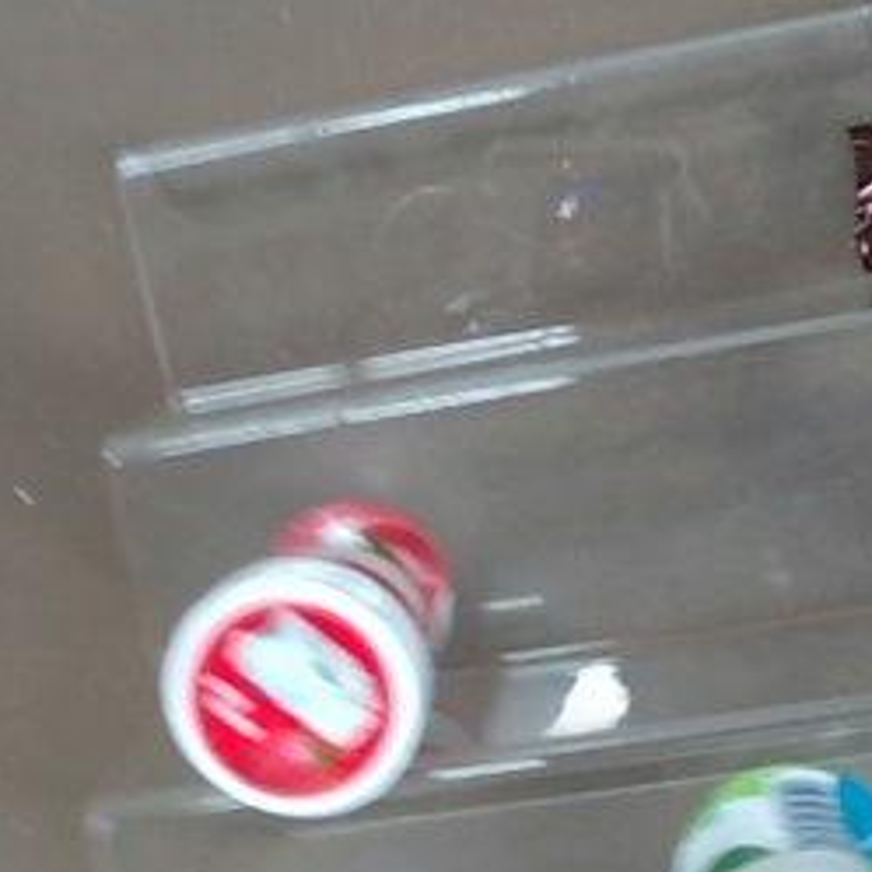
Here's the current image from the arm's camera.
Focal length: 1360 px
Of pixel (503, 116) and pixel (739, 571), pixel (739, 571) is higher.
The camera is 44 centimetres above the tabletop.
